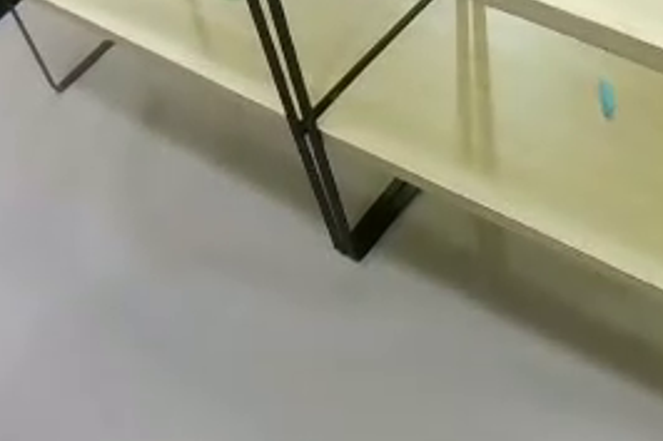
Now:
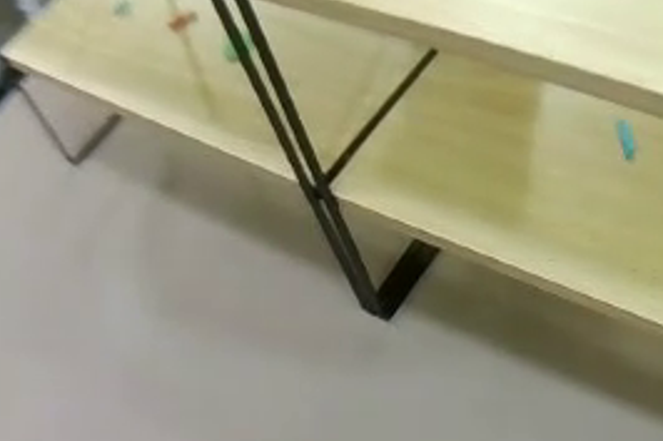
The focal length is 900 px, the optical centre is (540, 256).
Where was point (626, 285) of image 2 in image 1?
[597, 234]
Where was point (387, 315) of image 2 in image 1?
[358, 257]
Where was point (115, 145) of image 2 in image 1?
[99, 75]
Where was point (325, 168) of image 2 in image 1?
[313, 102]
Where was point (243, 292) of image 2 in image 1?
[219, 225]
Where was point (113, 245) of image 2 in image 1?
[93, 172]
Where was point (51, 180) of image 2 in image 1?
[35, 105]
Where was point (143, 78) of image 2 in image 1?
[139, 8]
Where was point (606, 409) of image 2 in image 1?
[566, 360]
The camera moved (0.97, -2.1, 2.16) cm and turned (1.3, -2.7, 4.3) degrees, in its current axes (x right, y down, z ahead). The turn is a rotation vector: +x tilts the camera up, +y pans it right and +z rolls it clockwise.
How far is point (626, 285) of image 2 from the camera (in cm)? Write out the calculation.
Match in image 1: (597, 234)
Lens distortion: small
Corrected for the turn = (597, 234) rotated by (-1.3, 2.7, -4.3) degrees = (639, 249)
Parallax in y = 249 − 285 = -36 px
Pixels from centre = 249 − 256 = -7 px
Depth = (focal length × move down − pixels from centre × move ahead) / parallax = (900 × (-2.1) − (-7) × 2.16) / (-36) = (-1890 − (-15.12)) / (-36) = -1874.88 / (-36) = 52.1 cm
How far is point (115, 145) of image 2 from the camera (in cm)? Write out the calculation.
Match in image 1: (99, 75)
Lens distortion: too large to triangulate
Depth ≈ 85.7 cm
